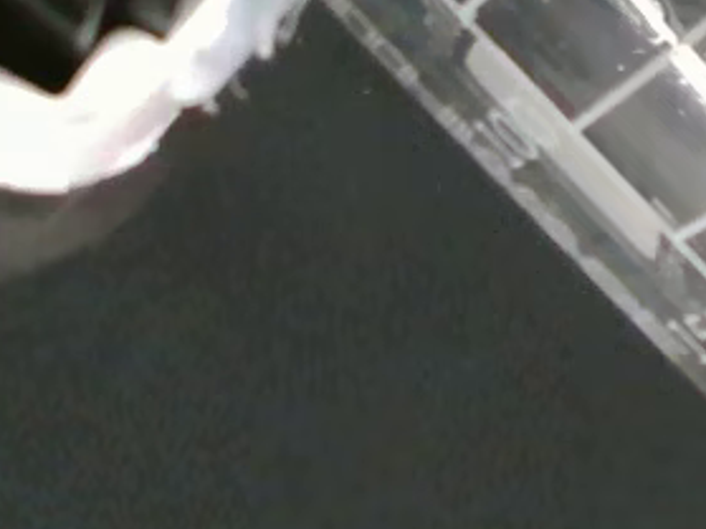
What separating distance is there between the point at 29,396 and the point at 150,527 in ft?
0.095

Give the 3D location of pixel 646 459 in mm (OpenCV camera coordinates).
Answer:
(54, 36, 279)

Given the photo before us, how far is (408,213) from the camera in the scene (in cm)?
26.5

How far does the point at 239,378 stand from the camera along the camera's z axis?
25.5 centimetres

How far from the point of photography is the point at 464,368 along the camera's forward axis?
0.268 m

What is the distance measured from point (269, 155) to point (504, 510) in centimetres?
7.4

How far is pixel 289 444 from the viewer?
25.7 cm

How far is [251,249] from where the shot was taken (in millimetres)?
256

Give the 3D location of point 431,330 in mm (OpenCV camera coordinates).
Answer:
(14, 11, 266)

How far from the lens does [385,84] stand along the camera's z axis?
26.4 centimetres

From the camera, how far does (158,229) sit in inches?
9.90

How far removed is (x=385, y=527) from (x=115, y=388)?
5.2 cm

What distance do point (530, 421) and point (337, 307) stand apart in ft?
0.135

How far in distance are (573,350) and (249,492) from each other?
0.064 meters

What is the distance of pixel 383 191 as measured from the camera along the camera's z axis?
0.866ft

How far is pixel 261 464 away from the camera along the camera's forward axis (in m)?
0.256

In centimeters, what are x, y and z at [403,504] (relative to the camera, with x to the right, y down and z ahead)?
(0.9, 4.1, 26.4)

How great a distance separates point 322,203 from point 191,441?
45mm
